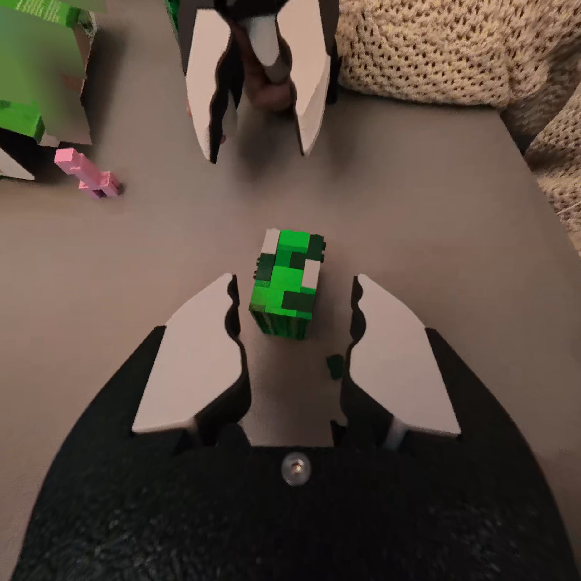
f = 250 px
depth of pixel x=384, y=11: 221 mm
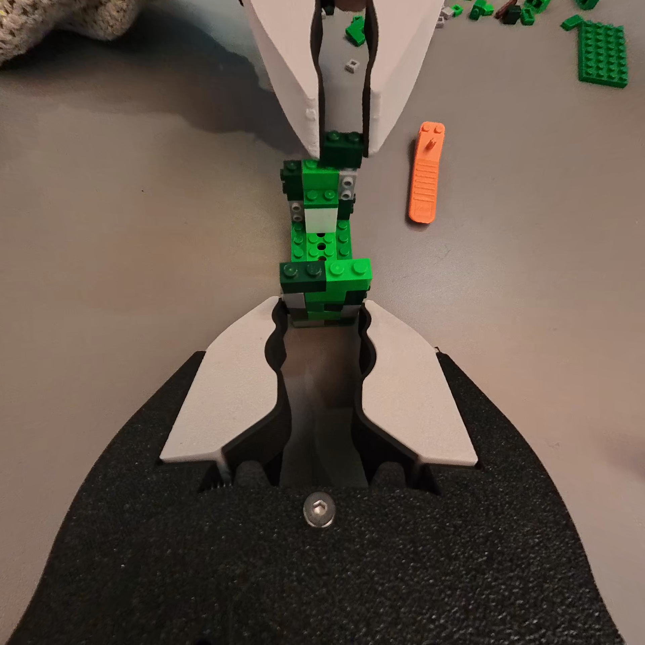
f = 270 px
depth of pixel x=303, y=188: 122 mm
